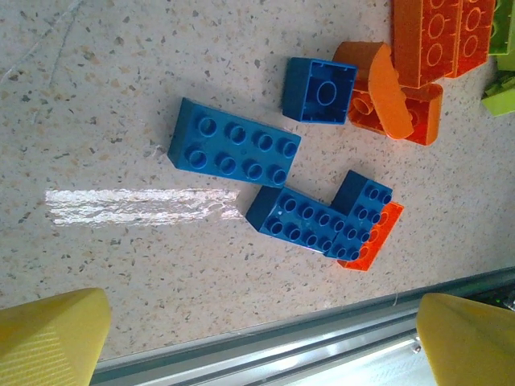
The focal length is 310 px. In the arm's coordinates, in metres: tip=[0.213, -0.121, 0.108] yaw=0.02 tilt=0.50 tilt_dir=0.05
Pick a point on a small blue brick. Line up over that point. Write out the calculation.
Small blue brick: pixel (285, 215)
Where the gripper would land: (175, 185)
Gap right in the picture ≈ 0.059 m
Gap up in the picture ≈ -0.025 m
Picture right, in the arm's axes = (cos(yaw), sin(yaw)) = (cos(0.02), sin(0.02)) = (1.000, 0.020)
Picture up, in the arm's axes = (-sin(yaw), cos(yaw)) = (-0.020, 1.000)
Move = gap right × picture right + gap up × picture up = 0.059 × (1.000, 0.020) + (-0.025) × (-0.020, 1.000) = (0.059, -0.024) m
New position = tip + move = (0.213, -0.121) + (0.059, -0.024) = (0.272, -0.145) m
Distance to move = √(0.059² + (-0.024)²) = 0.064 m
Lined up to begin with (within 0.02 m)? 0.064 ≥ 0.02, so no
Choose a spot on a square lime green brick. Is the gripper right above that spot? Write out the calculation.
Square lime green brick: pixel (500, 96)
Where the gripper would land: (175, 185)
Gap right in the picture ≈ 0.260 m
Gap up in the picture ≈ 0.030 m
Picture right, in the arm's axes = (cos(yaw), sin(yaw)) = (cos(0.02), sin(0.02)) = (1.000, 0.020)
Picture up, in the arm's axes = (-sin(yaw), cos(yaw)) = (-0.020, 1.000)
Move = gap right × picture right + gap up × picture up = 0.260 × (1.000, 0.020) + 0.030 × (-0.020, 1.000) = (0.259, 0.035) m
New position = tip + move = (0.213, -0.121) + (0.259, 0.035) = (0.472, -0.086) m
Distance to move = √(0.259² + 0.035²) = 0.261 m
Lined up (within 0.02 m)? 0.261 ≥ 0.02, so no
